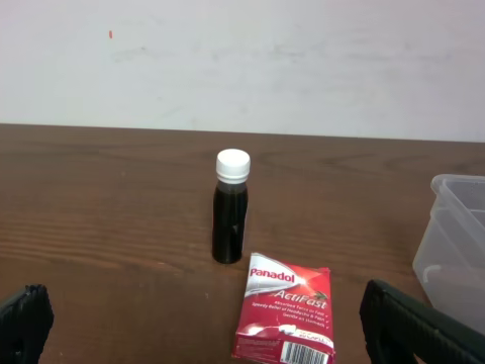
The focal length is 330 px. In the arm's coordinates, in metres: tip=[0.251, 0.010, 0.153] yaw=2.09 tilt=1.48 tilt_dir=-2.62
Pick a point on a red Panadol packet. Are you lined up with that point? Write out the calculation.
Red Panadol packet: pixel (286, 308)
Spot straight below the gripper: below the image
Error right in the image ≈ 0.070 m
Error up in the image ≈ 0.098 m
Image right, in the arm's axes = (cos(yaw), sin(yaw)) = (cos(2.09), sin(2.09)) = (-0.496, 0.868)
Image up, in the arm's axes = (-sin(yaw), cos(yaw)) = (-0.868, -0.496)
Move = error right × image right + error up × image up = 0.070 × (-0.496, 0.868) + 0.098 × (-0.868, -0.496) = (-0.120, 0.012) m
Goal = tip + move = (0.251, 0.010) + (-0.120, 0.012) = (0.131, 0.022) m
Distance to move = √((-0.120)² + 0.012²) = 0.121 m
Lined up (within 0.02 m)? 0.121 ≥ 0.02, so no
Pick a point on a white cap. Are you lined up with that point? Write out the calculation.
White cap: pixel (232, 165)
Spot straight below the gripper: below the image
Error right in the image ≈ 0.031 m
Error up in the image ≈ 0.187 m
Image right, in the arm's axes = (cos(yaw), sin(yaw)) = (cos(2.09), sin(2.09)) = (-0.496, 0.868)
Image up, in the arm's axes = (-sin(yaw), cos(yaw)) = (-0.868, -0.496)
Move = error right × image right + error up × image up = 0.031 × (-0.496, 0.868) + 0.187 × (-0.868, -0.496) = (-0.178, -0.066) m
Goal = tip + move = (0.251, 0.010) + (-0.178, -0.066) = (0.073, -0.056) m
Distance to move = √((-0.178)² + (-0.066)²) = 0.190 m
Lined up (within 0.02 m)? 0.190 ≥ 0.02, so no
